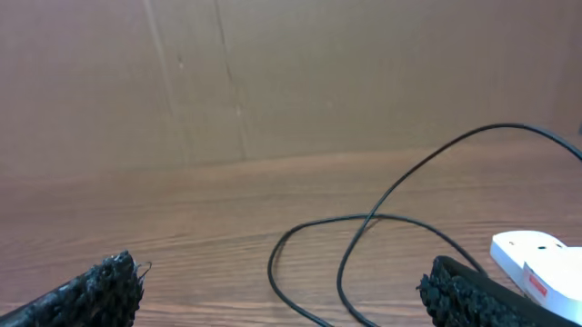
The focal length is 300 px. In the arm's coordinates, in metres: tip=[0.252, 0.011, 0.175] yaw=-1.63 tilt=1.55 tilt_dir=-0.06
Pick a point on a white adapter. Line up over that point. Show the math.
White adapter: pixel (540, 263)
Where the gripper would land: below the picture
Gap right in the picture ~ 0.200 m
Gap up in the picture ~ 0.120 m
Picture right, in the arm's axes = (cos(yaw), sin(yaw)) = (cos(-1.63), sin(-1.63)) = (-0.059, -0.998)
Picture up, in the arm's axes = (-sin(yaw), cos(yaw)) = (0.998, -0.059)
Move = gap right * picture right + gap up * picture up = 0.200 * (-0.059, -0.998) + 0.120 * (0.998, -0.059) = (0.108, -0.207) m
Goal = tip + move = (0.252, 0.011) + (0.108, -0.207) = (0.360, -0.196) m
Distance to move = sqrt(0.108**2 + (-0.207)**2) = 0.233 m
Already lined up (within 0.02 m)? 0.233 >= 0.02, so no
